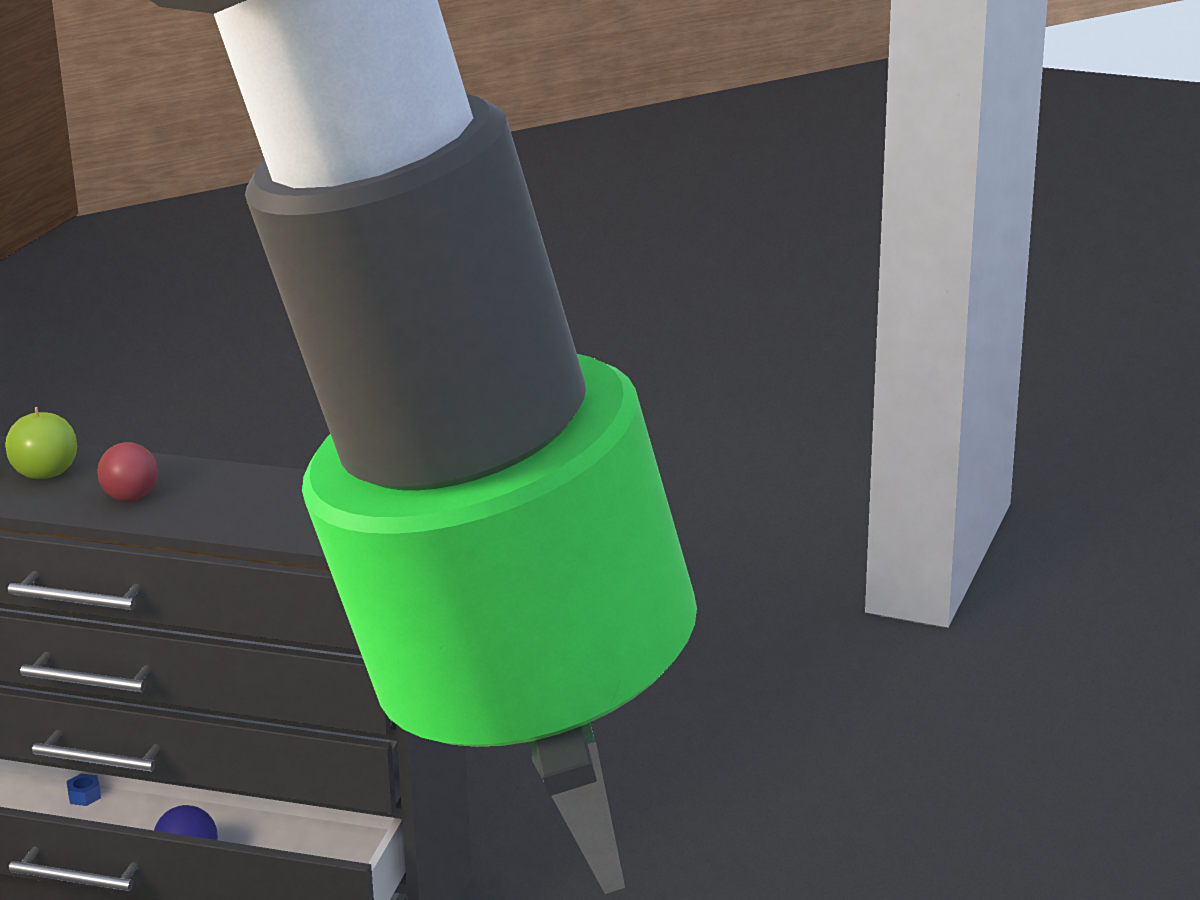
### From the camera, how far is the surface at (127, 461)?
a) 3.8 m b) 0.7 m c) 1.2 m d) 2.2 m
d

### How far off is the surface at (597, 350) from whoever took this picture?
a) 3.6 m b) 16.8 m c) 7.8 m
a

### From the camera, how far is the surface at (315, 313)?
a) 1.0 m b) 0.5 m
b

